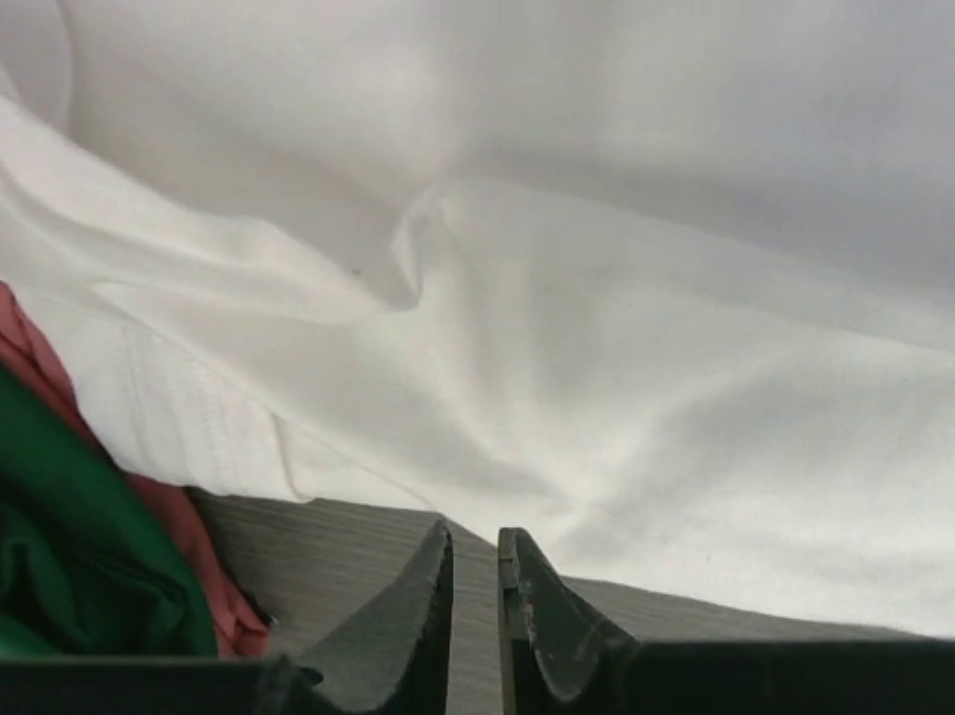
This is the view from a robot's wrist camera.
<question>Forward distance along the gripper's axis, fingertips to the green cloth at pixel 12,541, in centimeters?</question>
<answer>3.5</answer>
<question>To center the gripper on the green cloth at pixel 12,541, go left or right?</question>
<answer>left</answer>
